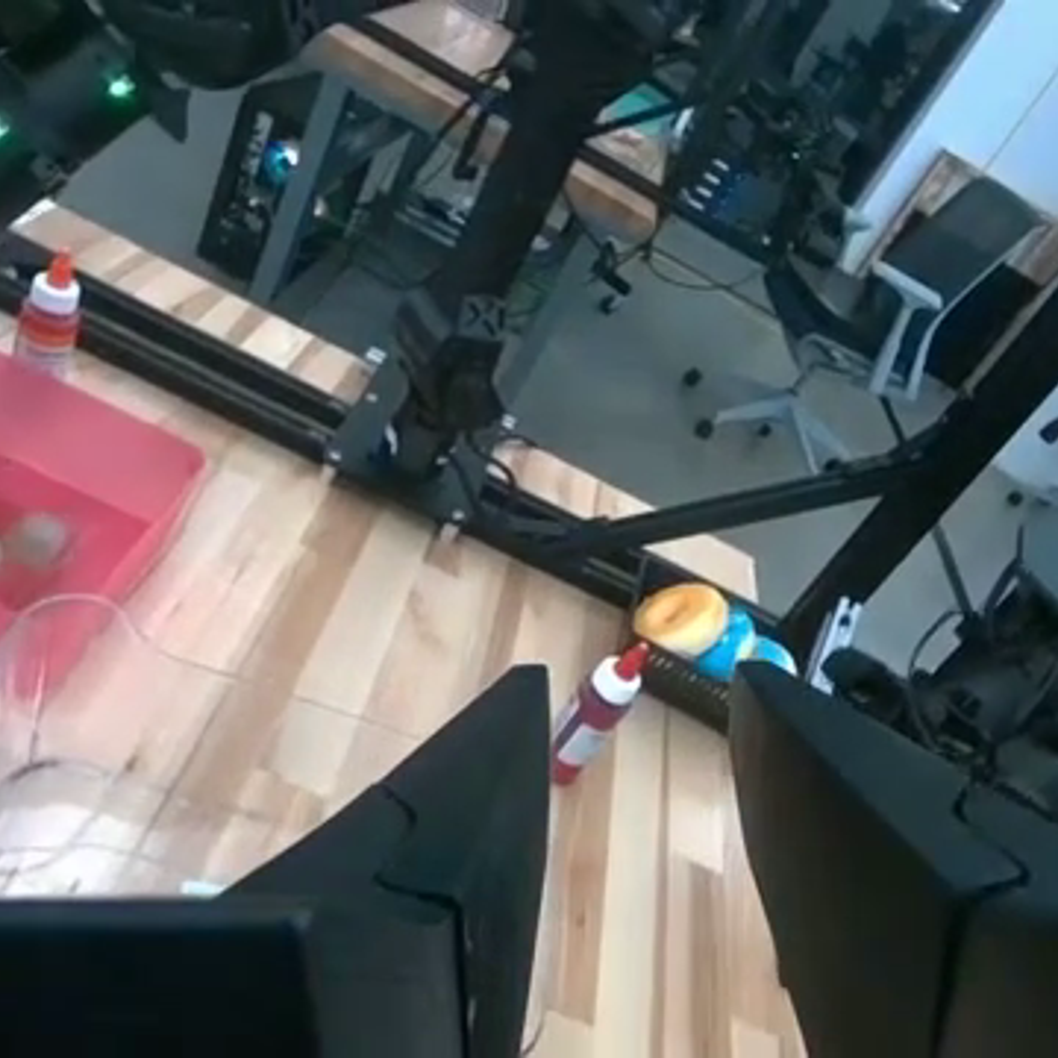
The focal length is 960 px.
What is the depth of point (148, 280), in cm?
84.8
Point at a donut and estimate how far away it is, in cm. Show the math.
Location: (680, 621)
Edge pixels: (652, 600), (717, 633)
Apparent size = √((717 − 652)² + (633 − 600)²) = 73 px
Real size ≈ 5.6 cm
Depth = focal length × real size / apparent size = 960 × 5.6 / 73 = 73.6 cm
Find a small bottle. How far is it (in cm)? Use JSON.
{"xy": [606, 692], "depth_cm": 59.0}
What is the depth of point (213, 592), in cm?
61.7
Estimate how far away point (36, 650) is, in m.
0.45
